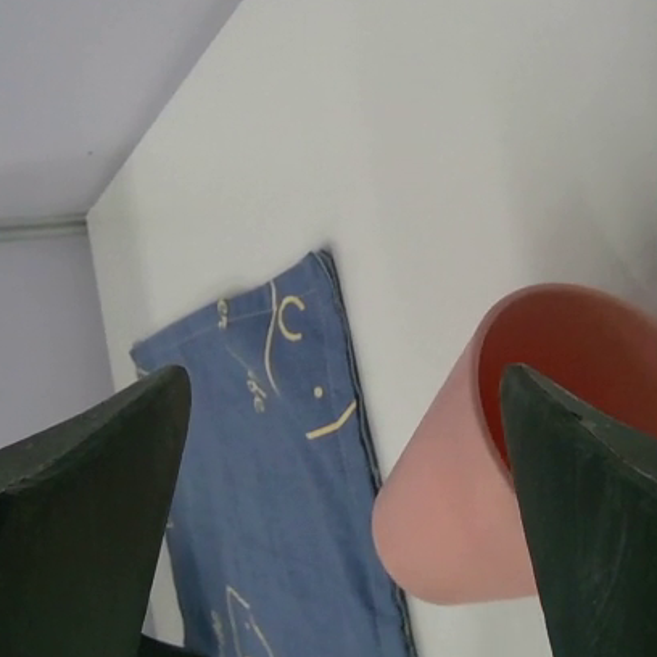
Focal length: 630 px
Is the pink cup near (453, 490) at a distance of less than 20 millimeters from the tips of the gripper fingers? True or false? False
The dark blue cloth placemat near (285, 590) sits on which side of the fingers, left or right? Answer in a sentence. Relative to my fingers, the dark blue cloth placemat near (285, 590) is on my left.
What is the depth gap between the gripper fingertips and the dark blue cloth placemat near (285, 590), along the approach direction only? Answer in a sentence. The axial distance from the jaws to the dark blue cloth placemat near (285, 590) is 5.6 centimeters.
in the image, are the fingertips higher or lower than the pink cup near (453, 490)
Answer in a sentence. The fingertips are higher in the image.
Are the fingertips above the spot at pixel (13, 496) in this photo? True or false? True.
